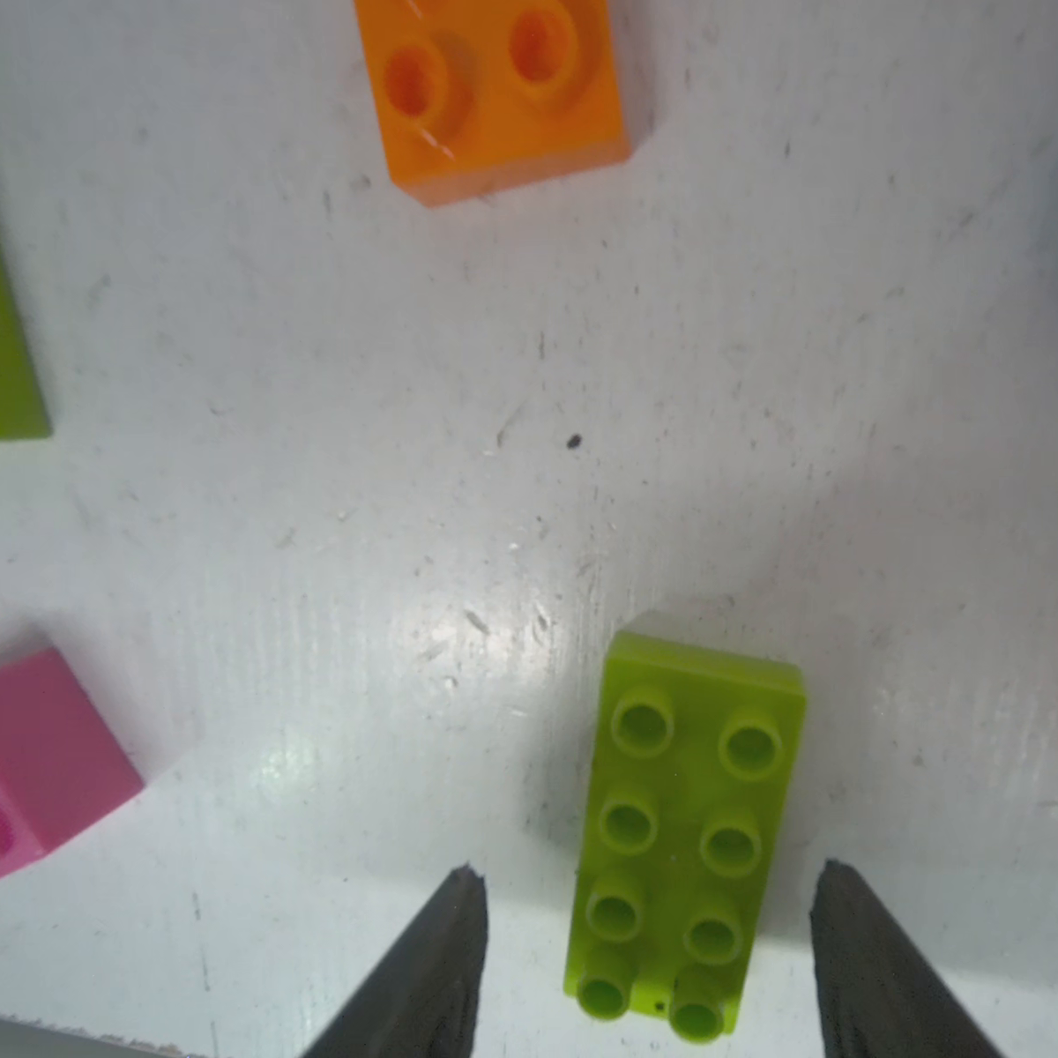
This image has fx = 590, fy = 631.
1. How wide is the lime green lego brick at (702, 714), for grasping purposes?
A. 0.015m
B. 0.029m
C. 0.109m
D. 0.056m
B
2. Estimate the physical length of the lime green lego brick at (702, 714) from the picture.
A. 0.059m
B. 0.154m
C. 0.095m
A
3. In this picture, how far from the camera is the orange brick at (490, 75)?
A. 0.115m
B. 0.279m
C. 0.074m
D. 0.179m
C
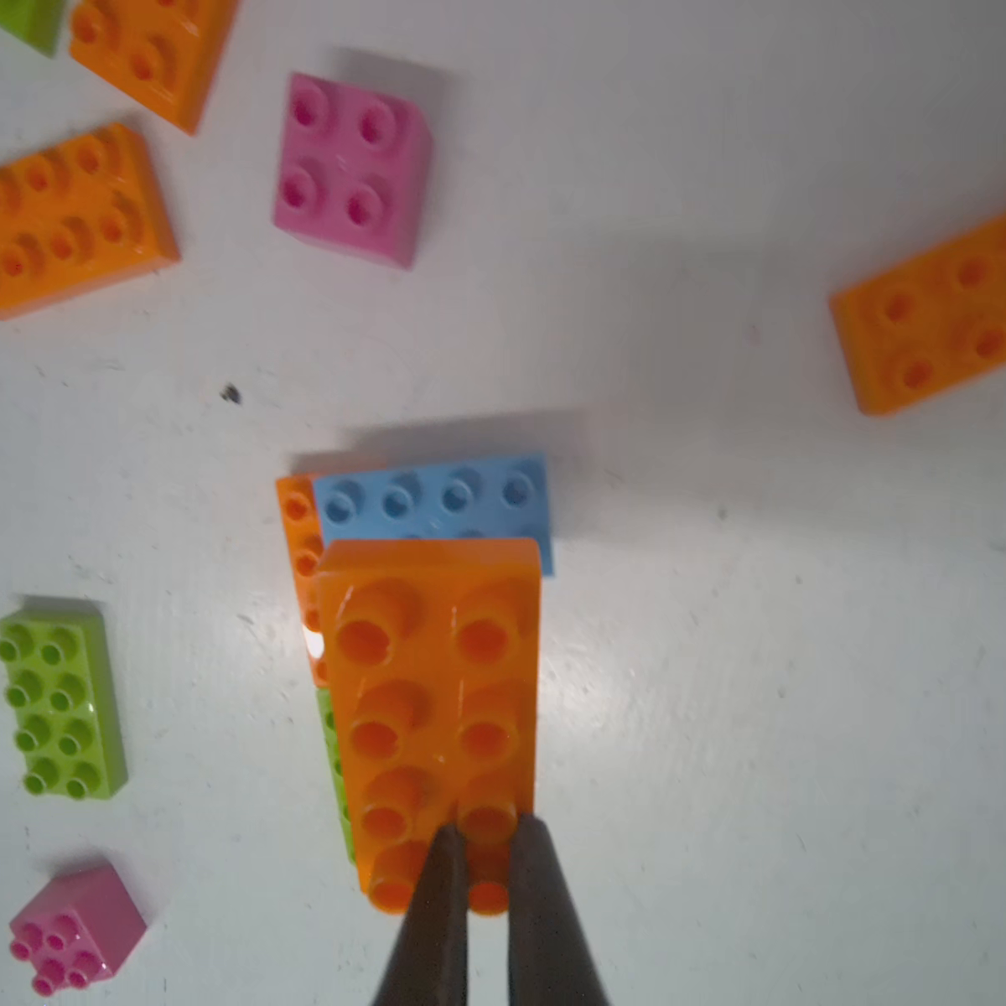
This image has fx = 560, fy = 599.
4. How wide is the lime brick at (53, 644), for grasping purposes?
0.025m
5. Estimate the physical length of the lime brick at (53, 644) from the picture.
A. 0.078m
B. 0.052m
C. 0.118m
B
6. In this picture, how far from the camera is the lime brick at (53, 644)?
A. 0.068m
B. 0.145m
B
